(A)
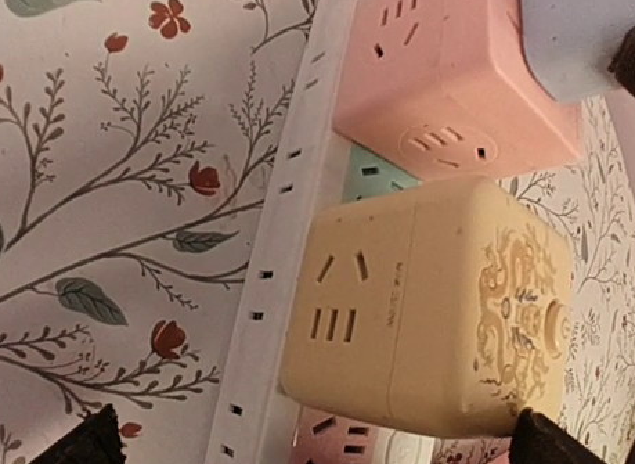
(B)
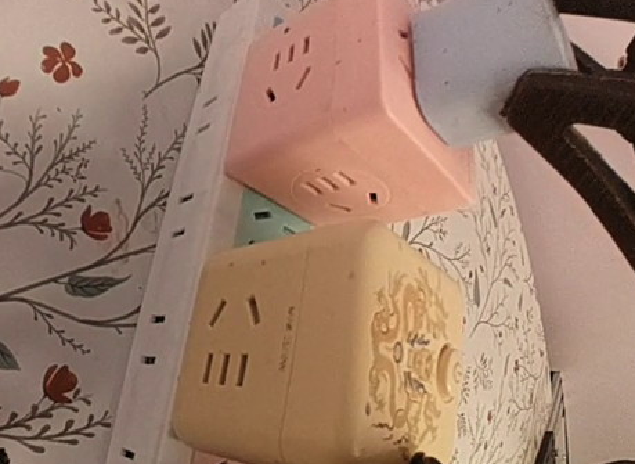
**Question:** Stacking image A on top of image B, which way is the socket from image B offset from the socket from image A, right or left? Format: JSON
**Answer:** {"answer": "left"}

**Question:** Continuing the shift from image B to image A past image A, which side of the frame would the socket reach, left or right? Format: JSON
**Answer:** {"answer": "right"}

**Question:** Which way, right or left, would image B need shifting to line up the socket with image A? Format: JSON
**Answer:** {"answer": "right"}

